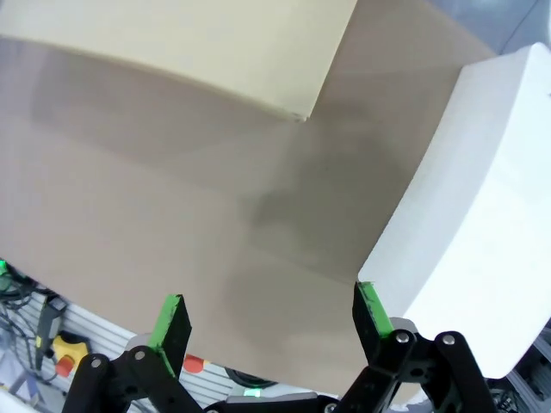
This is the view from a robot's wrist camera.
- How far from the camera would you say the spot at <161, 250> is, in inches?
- 15.2 in
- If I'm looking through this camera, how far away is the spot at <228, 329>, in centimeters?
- 40.4 cm
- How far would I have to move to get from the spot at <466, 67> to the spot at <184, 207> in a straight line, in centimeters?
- 36.1 cm
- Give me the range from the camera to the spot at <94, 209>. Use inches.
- 15.3 in
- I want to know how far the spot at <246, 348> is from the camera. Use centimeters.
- 40.9 cm
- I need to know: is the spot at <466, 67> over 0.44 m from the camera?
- no
